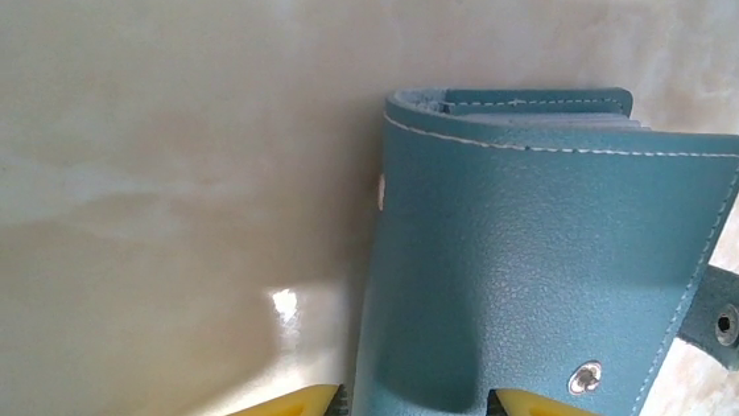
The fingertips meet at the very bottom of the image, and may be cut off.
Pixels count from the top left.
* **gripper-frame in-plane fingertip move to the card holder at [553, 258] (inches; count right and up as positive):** (0.9, 1.1)
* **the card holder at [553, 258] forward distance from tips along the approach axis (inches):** 0.3
